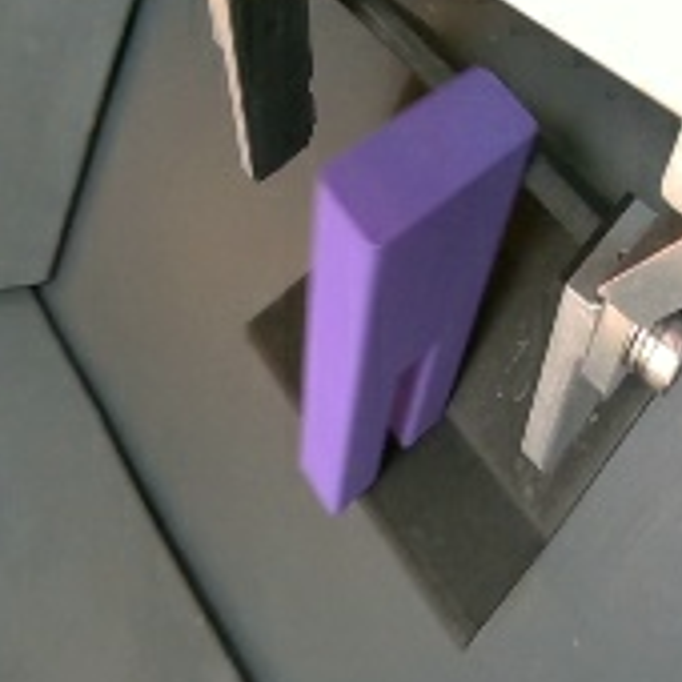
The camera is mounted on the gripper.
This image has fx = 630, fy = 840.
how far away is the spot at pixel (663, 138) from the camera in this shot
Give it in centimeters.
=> 18.8 centimeters.
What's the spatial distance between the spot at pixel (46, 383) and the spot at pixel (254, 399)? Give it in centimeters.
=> That's roughly 14.8 centimeters.
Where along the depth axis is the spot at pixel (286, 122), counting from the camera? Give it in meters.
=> I'd estimate 0.166 meters.
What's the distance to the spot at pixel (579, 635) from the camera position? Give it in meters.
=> Somewhere near 0.208 meters.
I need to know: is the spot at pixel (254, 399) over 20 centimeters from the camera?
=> Yes
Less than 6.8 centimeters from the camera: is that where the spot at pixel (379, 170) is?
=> No
